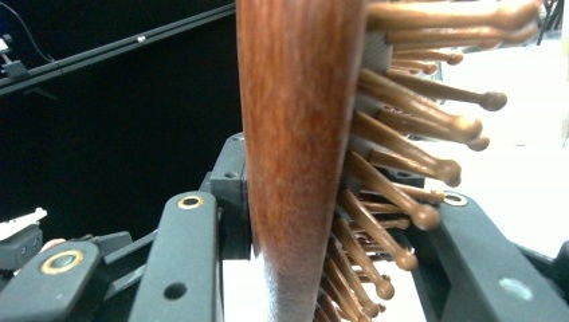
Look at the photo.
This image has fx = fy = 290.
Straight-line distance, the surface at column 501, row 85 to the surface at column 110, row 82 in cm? 239.5 cm
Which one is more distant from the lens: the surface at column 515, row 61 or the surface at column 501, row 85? The surface at column 515, row 61
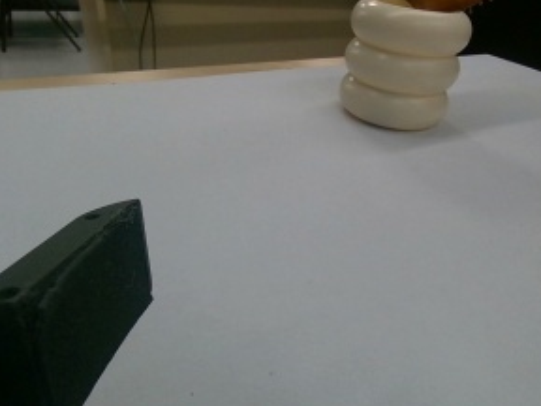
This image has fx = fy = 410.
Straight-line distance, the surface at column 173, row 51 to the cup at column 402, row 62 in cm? 142.1 cm
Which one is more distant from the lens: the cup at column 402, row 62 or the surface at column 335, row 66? The surface at column 335, row 66
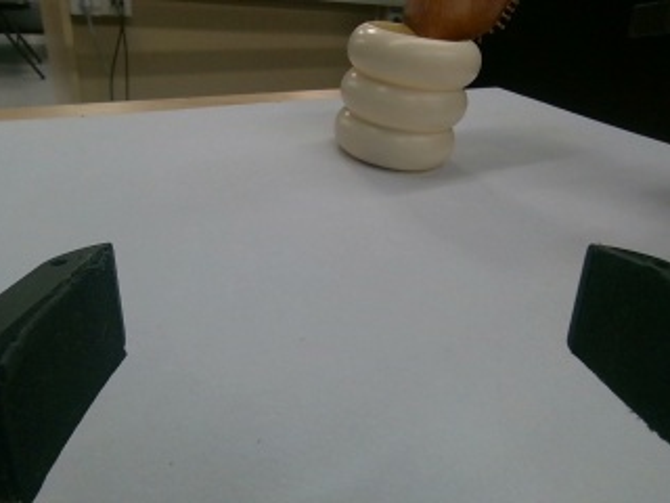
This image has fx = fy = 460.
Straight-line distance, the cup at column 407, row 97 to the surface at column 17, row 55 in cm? 395.2 cm
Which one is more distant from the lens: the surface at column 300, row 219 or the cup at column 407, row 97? The cup at column 407, row 97
